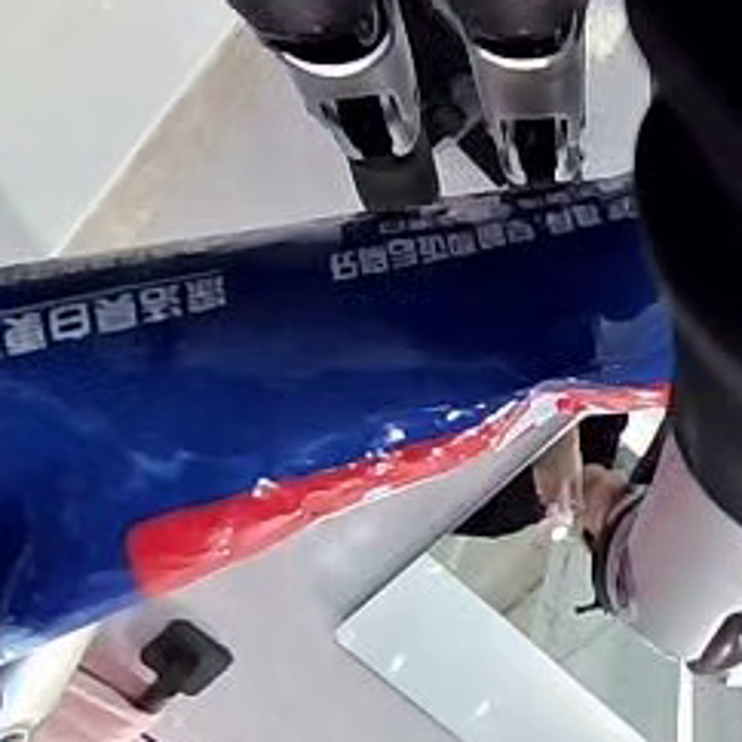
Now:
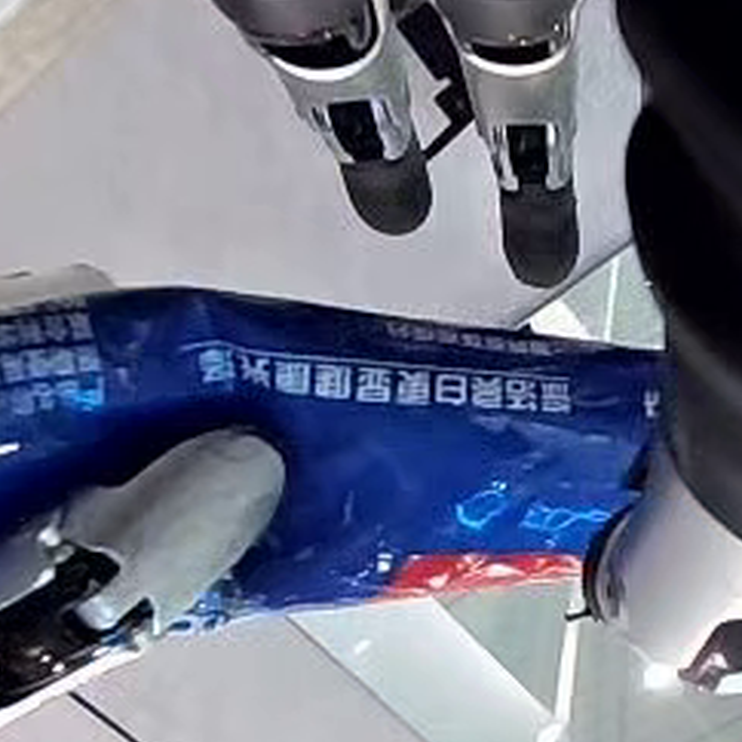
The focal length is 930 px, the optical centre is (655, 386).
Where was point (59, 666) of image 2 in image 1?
moved
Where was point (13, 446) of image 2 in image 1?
moved
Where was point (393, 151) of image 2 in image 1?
on the gripper
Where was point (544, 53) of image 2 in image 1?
on the gripper
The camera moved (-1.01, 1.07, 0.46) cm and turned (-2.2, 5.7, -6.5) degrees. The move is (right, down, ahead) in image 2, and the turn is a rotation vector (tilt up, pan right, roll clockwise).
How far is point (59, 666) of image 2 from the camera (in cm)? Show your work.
Same point in image 1: it moved, so can't triangulate
Depth ≈ 13.2 cm
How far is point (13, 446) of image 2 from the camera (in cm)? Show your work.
Same point in image 1: it moved, so can't triangulate
Depth ≈ 13.7 cm
